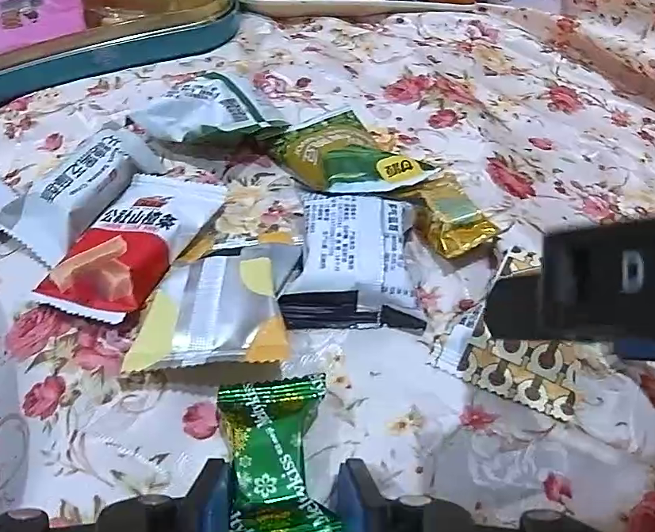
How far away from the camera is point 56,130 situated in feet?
0.94

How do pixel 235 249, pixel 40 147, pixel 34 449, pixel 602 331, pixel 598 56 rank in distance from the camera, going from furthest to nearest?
pixel 598 56 > pixel 40 147 > pixel 235 249 > pixel 34 449 > pixel 602 331

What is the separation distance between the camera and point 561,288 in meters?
0.11

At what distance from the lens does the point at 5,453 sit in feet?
0.53

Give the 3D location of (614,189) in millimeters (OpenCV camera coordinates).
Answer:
(150, -43, 283)

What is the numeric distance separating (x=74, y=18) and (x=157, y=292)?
0.22 m

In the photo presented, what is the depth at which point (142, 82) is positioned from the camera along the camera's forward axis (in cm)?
30.0

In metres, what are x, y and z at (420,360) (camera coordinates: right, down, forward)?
(0.032, 0.032, 0.199)

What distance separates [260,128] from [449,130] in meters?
0.10

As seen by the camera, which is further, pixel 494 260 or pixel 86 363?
pixel 494 260

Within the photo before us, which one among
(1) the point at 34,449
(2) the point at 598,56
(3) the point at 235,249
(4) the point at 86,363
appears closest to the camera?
(1) the point at 34,449

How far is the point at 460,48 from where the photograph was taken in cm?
37.3

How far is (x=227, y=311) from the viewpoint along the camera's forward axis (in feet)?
0.62

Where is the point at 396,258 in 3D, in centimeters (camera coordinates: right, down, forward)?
(2.4, -0.3, 20.5)

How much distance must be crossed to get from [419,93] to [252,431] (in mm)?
229

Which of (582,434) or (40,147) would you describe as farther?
(40,147)

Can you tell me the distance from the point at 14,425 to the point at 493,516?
6.11 inches

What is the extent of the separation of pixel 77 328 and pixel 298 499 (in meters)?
0.10

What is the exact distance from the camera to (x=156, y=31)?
329 millimetres

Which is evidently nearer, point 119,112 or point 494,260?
point 494,260

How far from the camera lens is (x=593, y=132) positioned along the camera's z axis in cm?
31.9

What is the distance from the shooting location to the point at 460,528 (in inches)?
3.38

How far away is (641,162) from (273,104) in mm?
208
